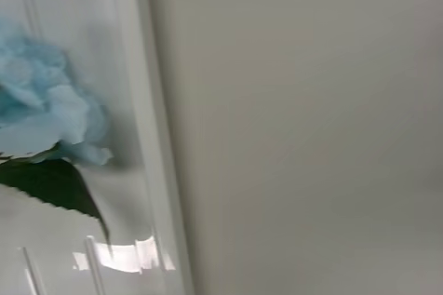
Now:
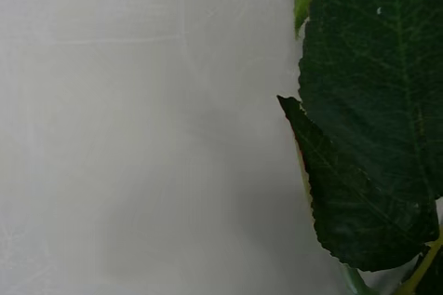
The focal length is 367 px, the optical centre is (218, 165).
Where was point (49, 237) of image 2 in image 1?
[410, 134]
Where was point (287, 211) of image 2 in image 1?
out of view
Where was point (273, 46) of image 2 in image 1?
out of view
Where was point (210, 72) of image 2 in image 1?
out of view
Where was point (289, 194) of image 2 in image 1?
out of view
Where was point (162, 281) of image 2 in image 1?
out of view
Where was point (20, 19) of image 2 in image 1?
[413, 40]
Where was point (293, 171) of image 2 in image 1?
out of view
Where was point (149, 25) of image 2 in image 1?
out of view
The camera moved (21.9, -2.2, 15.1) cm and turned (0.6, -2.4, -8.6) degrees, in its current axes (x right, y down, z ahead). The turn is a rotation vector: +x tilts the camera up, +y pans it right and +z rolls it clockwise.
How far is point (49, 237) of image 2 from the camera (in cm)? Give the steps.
Same point in image 1: (410, 134)
Lens distortion: small
With the camera's turn undone = (410, 134) rotated by (-0.6, 2.4, 8.6) degrees = (432, 168)
Disparity in x = 432 − 49 = 383 px
Pixels from centre = 432 − 218 = 214 px
Depth = (focal length × move right − pixels from centre × move ahead) ÷ disparity = (367 × 21.9 − 214 × 15.1) ÷ 383 = (8037.3 − 3231.4) ÷ 383 = 4805.9 ÷ 383 = 12.5 cm
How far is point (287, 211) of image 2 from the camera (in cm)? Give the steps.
Same point in image 1: out of view, so can't triangulate
Depth by eye ≈ 12.0 cm
